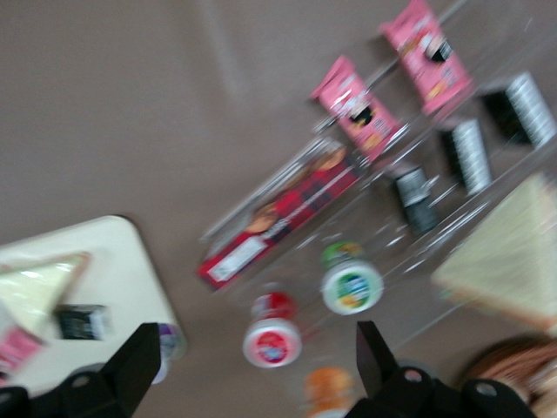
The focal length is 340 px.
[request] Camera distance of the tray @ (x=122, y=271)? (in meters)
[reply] 0.541 meters.
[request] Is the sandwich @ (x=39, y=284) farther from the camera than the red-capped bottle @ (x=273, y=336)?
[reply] Yep.
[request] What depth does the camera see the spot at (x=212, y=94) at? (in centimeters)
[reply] 47.5 centimeters.
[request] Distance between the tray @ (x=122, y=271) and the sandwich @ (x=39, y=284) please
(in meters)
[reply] 0.145 meters.
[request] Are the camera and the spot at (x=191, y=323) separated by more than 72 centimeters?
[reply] Nope.
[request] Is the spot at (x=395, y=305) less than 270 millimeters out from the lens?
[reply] Nope.
